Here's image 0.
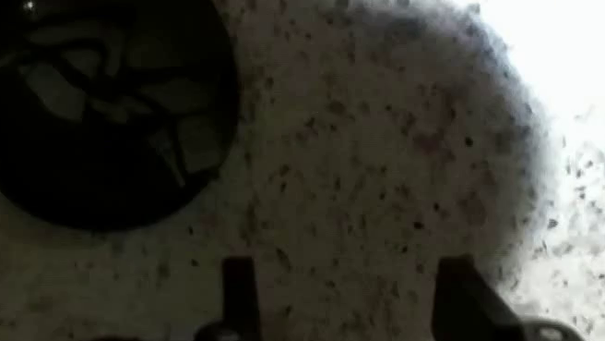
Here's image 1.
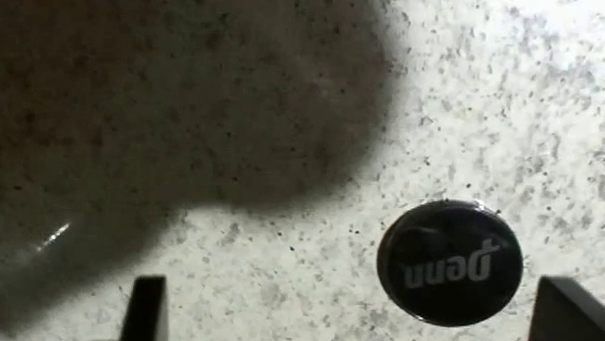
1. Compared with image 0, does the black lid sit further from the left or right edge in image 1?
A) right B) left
B
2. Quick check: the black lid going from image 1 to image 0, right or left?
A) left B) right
A
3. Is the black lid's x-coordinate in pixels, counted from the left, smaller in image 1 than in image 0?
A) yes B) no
B
